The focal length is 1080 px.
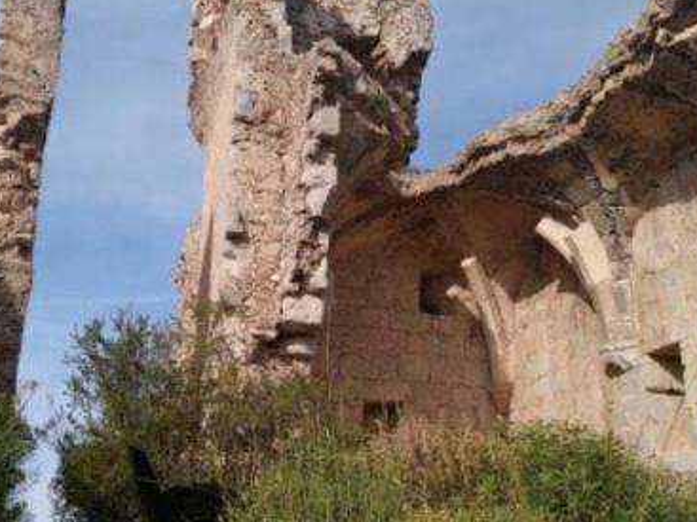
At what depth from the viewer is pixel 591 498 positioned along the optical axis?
20.4 feet

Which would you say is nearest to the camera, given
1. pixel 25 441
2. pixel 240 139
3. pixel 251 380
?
pixel 25 441

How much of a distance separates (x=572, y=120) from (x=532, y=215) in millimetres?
1741

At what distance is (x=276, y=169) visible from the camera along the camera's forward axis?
10.8 meters

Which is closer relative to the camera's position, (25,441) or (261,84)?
(25,441)

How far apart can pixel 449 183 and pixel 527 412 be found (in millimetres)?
2890

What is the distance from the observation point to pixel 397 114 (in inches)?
472

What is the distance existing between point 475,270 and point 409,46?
116 inches

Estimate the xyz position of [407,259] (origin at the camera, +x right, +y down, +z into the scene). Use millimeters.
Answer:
(738, -26, 13578)

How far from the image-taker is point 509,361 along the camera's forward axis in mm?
13327

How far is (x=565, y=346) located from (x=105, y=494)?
6488mm

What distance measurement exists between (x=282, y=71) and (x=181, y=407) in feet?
14.4

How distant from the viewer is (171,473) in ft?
25.3

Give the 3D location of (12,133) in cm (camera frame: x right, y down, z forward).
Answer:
(-364, -138, 1150)

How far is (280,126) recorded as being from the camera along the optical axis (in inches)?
431

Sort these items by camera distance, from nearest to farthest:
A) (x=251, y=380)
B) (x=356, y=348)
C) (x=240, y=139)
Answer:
(x=251, y=380) < (x=240, y=139) < (x=356, y=348)

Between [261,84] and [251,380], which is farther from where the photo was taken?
[261,84]

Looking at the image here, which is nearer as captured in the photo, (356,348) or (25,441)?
(25,441)

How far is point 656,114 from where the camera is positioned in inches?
419

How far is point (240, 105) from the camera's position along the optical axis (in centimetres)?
1084

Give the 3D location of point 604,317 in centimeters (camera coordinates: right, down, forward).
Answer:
(270, 60, 1149)

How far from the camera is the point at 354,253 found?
519 inches

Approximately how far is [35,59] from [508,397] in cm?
684
